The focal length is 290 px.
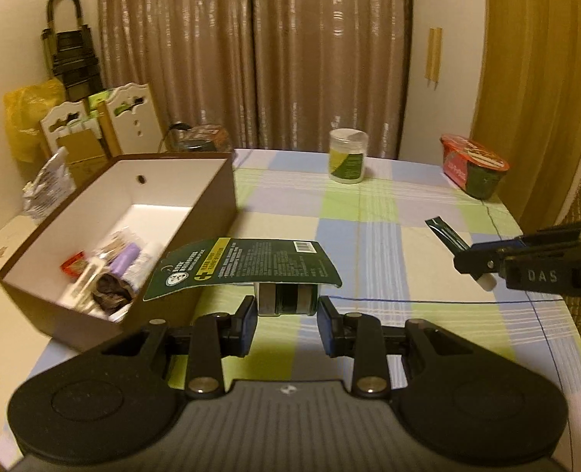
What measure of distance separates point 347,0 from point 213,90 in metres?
0.916

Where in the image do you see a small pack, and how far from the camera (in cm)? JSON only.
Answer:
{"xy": [287, 300], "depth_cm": 14.1}

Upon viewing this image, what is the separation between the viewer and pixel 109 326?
20.0cm

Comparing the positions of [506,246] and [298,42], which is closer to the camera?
[506,246]

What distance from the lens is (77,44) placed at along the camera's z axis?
45.98 inches

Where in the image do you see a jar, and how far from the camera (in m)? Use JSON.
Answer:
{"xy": [348, 161], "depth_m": 0.582}

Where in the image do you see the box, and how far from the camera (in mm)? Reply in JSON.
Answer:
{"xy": [221, 187], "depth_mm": 429}

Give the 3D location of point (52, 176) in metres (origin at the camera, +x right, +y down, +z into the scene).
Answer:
(-0.945, -0.233, 0.828)

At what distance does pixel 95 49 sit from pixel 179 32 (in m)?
0.748

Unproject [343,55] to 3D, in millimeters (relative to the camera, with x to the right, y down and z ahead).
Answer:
(284, -955, 1289)

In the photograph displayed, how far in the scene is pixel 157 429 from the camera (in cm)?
4.3

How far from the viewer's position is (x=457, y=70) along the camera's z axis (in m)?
0.692

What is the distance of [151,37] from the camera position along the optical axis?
1.277 metres

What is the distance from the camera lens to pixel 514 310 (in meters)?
0.328

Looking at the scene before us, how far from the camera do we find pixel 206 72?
4.622 feet

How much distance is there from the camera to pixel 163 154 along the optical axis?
0.478 m

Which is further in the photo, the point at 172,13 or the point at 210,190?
the point at 172,13

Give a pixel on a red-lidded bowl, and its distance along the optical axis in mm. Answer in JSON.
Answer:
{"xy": [473, 166], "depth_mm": 524}

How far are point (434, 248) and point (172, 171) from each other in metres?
0.488

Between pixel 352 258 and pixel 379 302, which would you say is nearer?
pixel 379 302

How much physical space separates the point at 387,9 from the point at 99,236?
5.127ft
